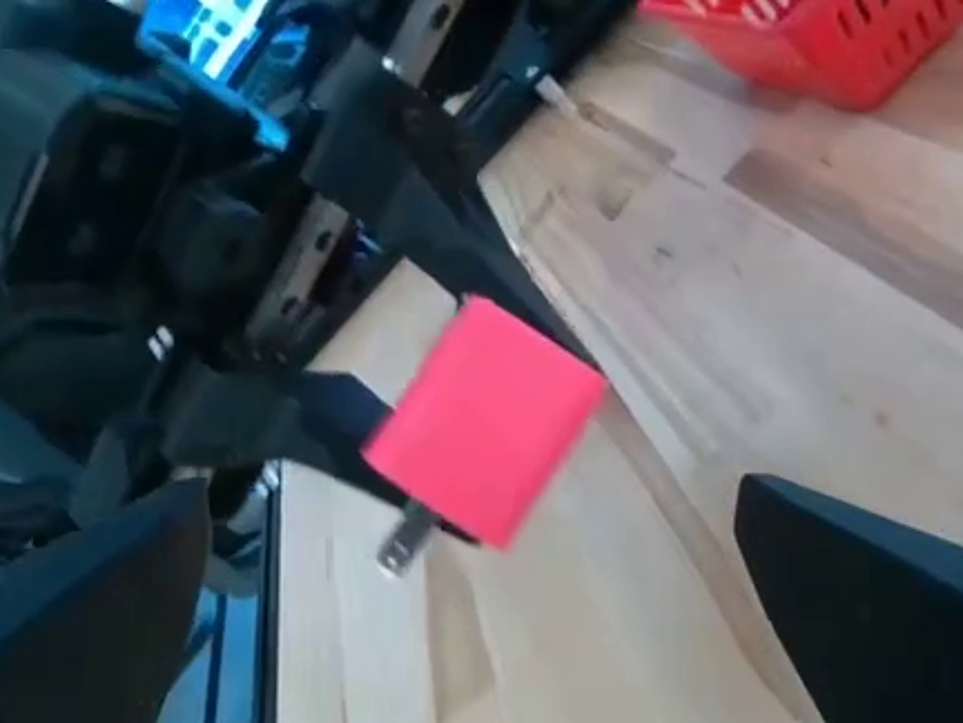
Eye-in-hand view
The gap from the gripper tips to the pink charger block is around 3 cm.
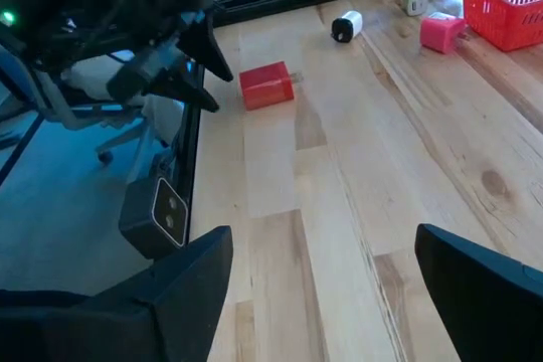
The gap from the gripper tips to the basket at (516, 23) is around 37 cm.
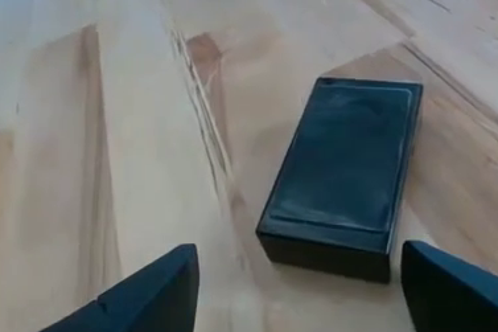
The gap from the gripper tips to the black block at (326, 226) is around 1 cm.
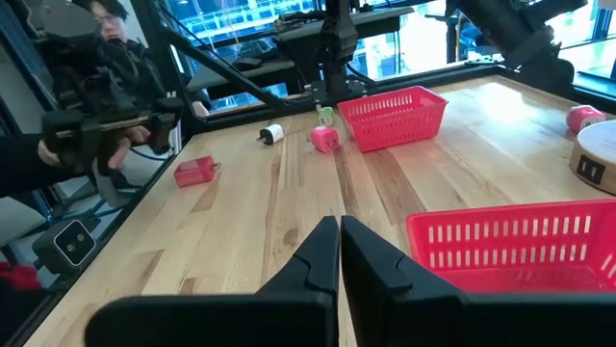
The gap from the gripper tips to the red plug adapter at (323, 135) is around 41 cm.
